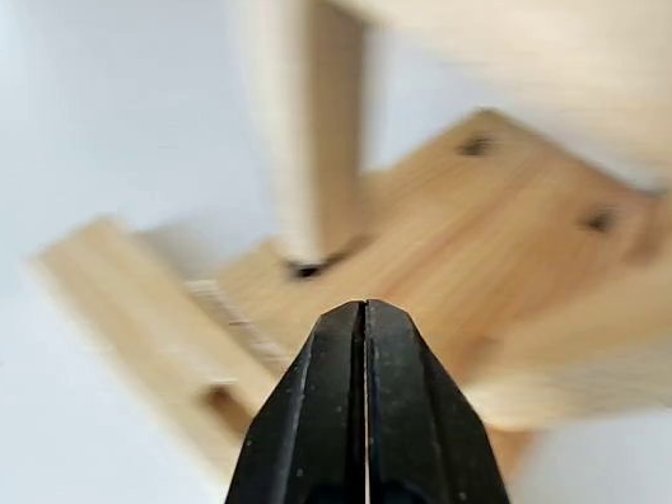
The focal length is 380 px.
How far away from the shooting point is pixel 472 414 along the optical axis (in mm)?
60

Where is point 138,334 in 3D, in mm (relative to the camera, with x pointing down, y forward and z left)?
(31, 148, 75)

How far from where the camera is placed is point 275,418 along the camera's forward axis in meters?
0.061

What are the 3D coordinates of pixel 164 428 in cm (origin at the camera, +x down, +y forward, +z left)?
(6.1, 13.1, 5.9)

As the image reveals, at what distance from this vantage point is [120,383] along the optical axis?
13.9cm

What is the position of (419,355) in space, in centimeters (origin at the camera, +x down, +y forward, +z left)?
(1.9, 6.9, -1.5)

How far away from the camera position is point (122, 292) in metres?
0.157

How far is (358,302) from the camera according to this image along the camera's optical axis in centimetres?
9.1

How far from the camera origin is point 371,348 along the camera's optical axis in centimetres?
7.2

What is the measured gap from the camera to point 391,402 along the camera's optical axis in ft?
0.198

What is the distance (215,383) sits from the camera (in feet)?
0.457

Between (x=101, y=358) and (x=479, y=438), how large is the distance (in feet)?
0.462

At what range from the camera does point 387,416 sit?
0.058 meters
